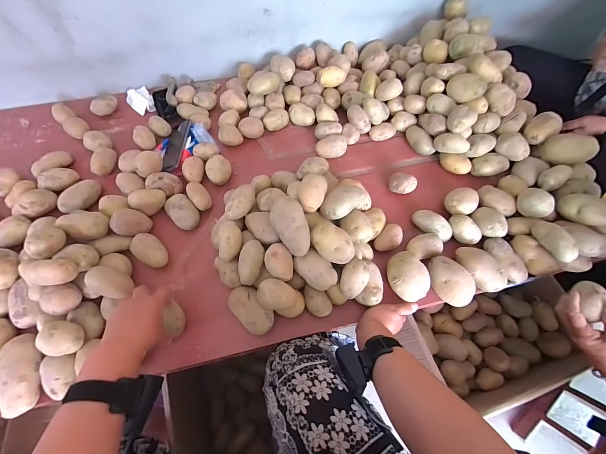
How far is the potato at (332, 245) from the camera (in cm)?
48.9
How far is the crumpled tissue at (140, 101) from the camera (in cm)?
77.5
